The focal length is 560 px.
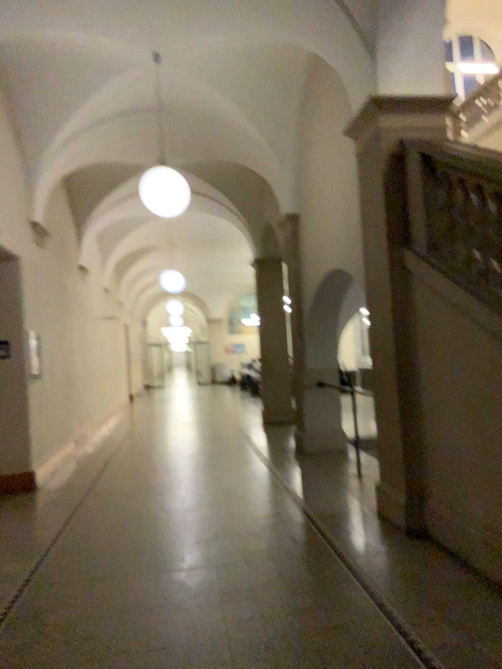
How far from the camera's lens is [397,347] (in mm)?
4328

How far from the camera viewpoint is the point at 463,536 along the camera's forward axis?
11.7ft

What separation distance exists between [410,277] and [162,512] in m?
2.94

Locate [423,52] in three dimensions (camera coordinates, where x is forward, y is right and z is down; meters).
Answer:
(4.30, 1.33, -2.11)

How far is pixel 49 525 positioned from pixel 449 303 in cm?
369

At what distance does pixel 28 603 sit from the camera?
10.9 ft

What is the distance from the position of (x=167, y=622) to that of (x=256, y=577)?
2.32ft

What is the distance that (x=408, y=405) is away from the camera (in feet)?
13.9

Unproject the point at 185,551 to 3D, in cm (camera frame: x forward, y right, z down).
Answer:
(406, -47, 162)

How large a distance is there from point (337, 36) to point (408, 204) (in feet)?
5.32

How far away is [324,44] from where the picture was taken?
4.74m

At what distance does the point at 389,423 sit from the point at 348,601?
153 centimetres

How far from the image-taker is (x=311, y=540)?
4.17 m

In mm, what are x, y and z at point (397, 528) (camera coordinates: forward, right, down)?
(4348, 1143, 1556)

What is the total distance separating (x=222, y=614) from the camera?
3.07m

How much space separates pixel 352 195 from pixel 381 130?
657 millimetres

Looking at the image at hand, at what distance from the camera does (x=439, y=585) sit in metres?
3.30

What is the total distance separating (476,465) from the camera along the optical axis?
3.42 m
